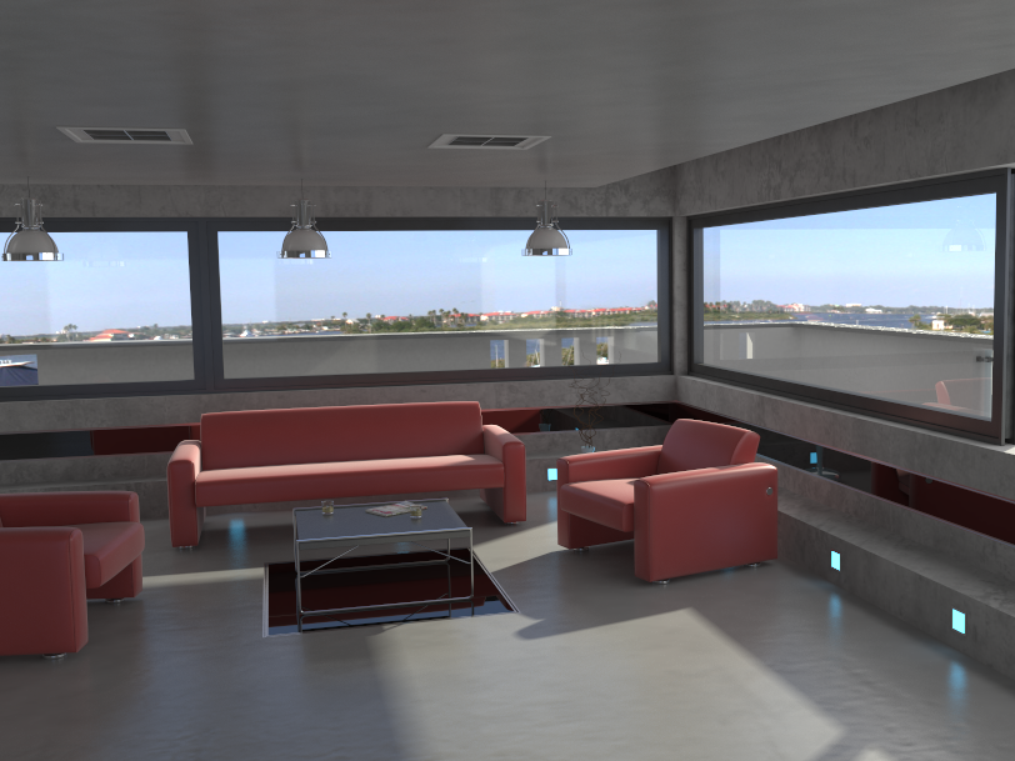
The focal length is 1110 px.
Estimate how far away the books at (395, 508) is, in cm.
720.4
